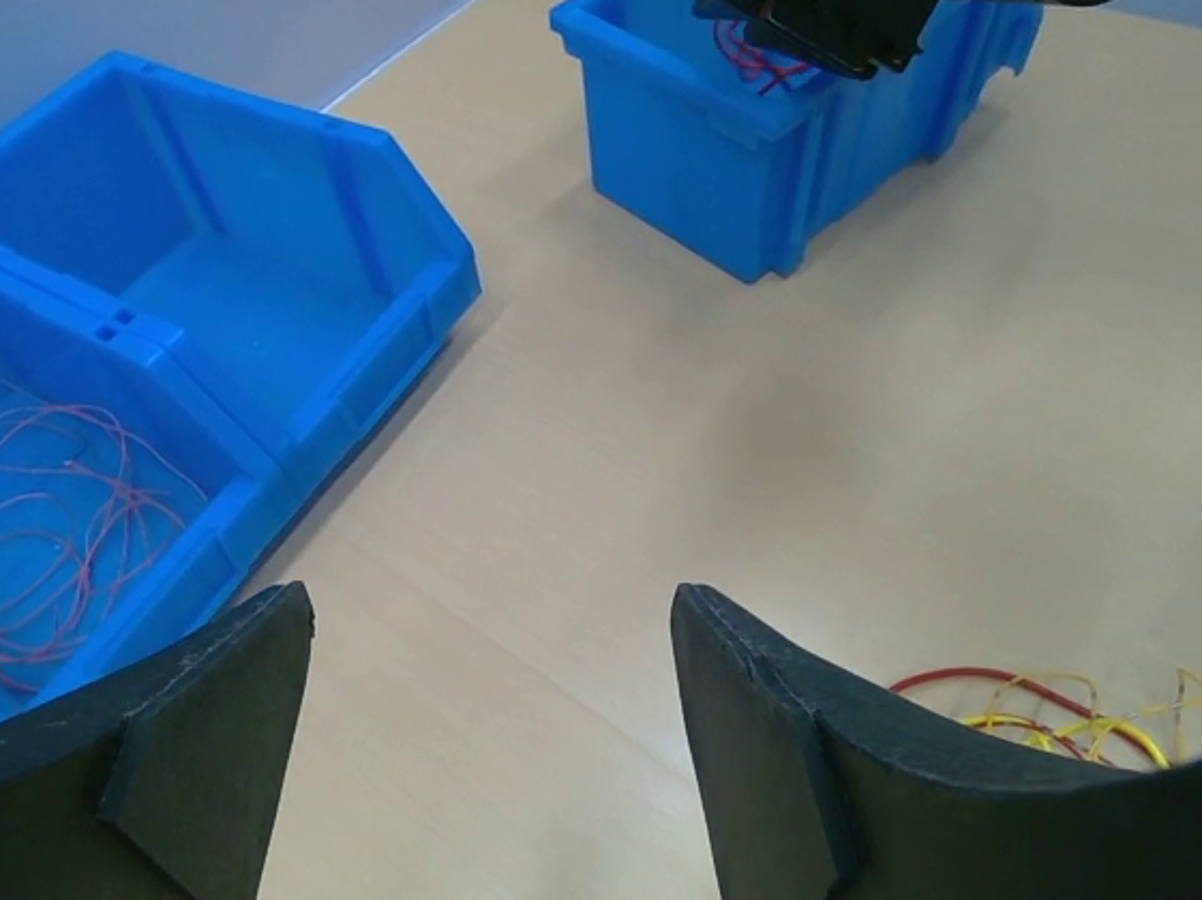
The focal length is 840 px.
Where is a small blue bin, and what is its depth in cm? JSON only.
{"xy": [247, 232], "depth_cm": 51.4}
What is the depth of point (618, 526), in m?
0.393
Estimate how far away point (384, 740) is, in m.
0.351
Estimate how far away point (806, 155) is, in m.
0.393
